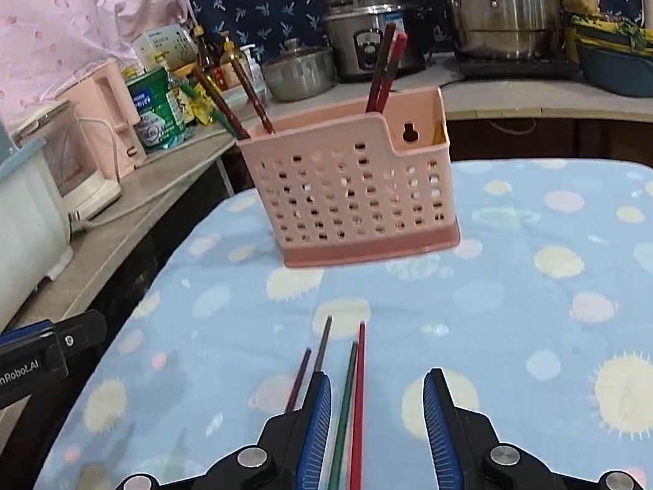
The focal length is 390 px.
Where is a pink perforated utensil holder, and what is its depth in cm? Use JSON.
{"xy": [356, 192], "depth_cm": 33.6}
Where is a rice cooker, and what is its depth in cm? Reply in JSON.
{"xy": [369, 26], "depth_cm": 75.8}
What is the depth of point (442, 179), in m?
0.330
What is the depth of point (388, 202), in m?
0.343
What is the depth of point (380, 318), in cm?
31.9
